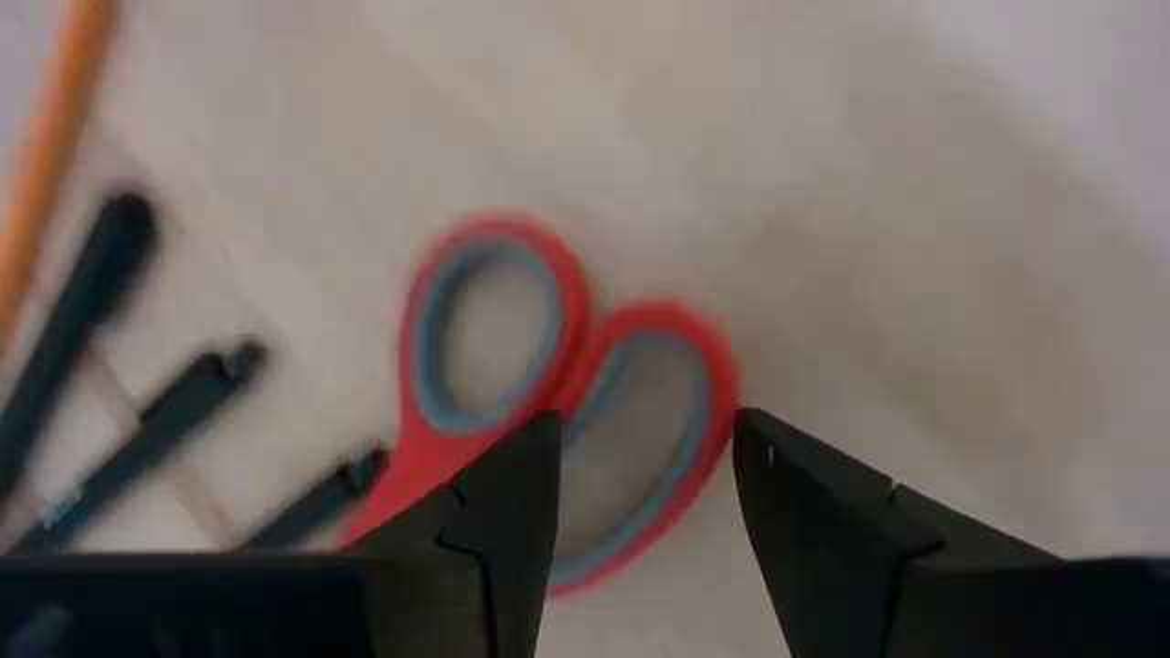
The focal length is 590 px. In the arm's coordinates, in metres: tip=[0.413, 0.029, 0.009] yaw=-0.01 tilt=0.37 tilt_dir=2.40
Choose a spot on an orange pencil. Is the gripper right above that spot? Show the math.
Orange pencil: pixel (83, 33)
Spot straight below the gripper: (652, 418)
Gap right in the picture ≈ -0.140 m
Gap up in the picture ≈ 0.086 m
Picture right, in the arm's axes = (cos(yaw), sin(yaw)) = (cos(-0.01), sin(-0.01)) = (1.000, -0.010)
Picture up, in the arm's axes = (-sin(yaw), cos(yaw)) = (0.010, 1.000)
Move = gap right × picture right + gap up × picture up = -0.140 × (1.000, -0.010) + 0.086 × (0.010, 1.000) = (-0.139, 0.087) m
New position = tip + move = (0.413, 0.029) + (-0.139, 0.087) = (0.274, 0.116) m
Length of the move = √((-0.139)² + 0.087²) = 0.164 m
Lined up (within 0.02 m)? 0.164 ≥ 0.02, so no
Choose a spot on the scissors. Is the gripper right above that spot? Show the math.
Scissors: pixel (567, 384)
Spot straight below the gripper: (652, 418)
Gap right in the picture ≈ -0.017 m
Gap up in the picture ≈ 0.006 m
Picture right, in the arm's axes = (cos(yaw), sin(yaw)) = (cos(-0.01), sin(-0.01)) = (1.000, -0.010)
Picture up, in the arm's axes = (-sin(yaw), cos(yaw)) = (0.010, 1.000)
Move = gap right × picture right + gap up × picture up = -0.017 × (1.000, -0.010) + 0.006 × (0.010, 1.000) = (-0.017, 0.006) m
New position = tip + move = (0.413, 0.029) + (-0.017, 0.006) = (0.396, 0.035) m
Length of the move = √((-0.017)² + 0.006²) = 0.018 m
Lined up (within 0.02 m)? 0.018 < 0.02, so yes
